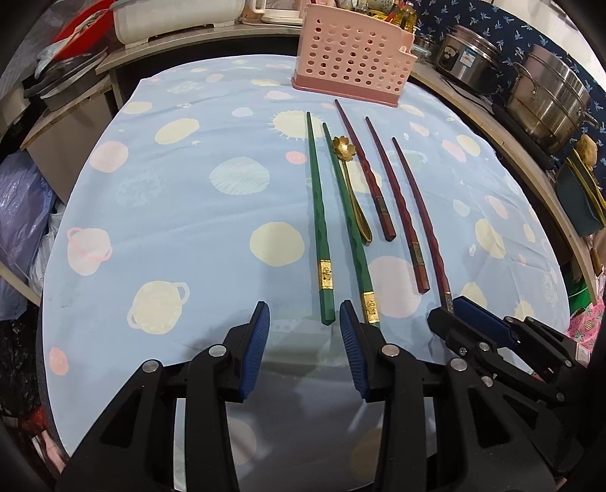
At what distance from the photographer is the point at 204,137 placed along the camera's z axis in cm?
20.3

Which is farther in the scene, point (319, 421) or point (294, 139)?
point (294, 139)

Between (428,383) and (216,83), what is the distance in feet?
1.36

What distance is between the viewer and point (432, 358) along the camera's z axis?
12.6cm

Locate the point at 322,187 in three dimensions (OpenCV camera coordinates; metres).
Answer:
(0.016, -0.049, 0.189)

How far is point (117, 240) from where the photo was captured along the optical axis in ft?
0.43

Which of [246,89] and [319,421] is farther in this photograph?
[246,89]

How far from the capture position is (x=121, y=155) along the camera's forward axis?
174mm

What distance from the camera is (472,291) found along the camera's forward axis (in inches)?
6.22

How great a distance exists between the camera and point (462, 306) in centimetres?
13.5

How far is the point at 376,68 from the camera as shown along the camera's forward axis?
268 mm

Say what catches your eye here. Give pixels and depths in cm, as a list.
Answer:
- gold flower-bowl spoon (344, 149): 20.8 cm
- pink perforated holder (352, 57): 25.2 cm

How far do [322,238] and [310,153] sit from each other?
3.85 inches

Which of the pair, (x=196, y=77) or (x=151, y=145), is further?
(x=196, y=77)

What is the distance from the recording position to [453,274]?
16.4 centimetres

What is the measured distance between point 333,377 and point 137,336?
11.7 cm

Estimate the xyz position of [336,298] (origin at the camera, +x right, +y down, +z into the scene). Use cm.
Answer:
(2.0, 3.2, 14.0)

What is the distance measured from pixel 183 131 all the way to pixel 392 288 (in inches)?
9.85
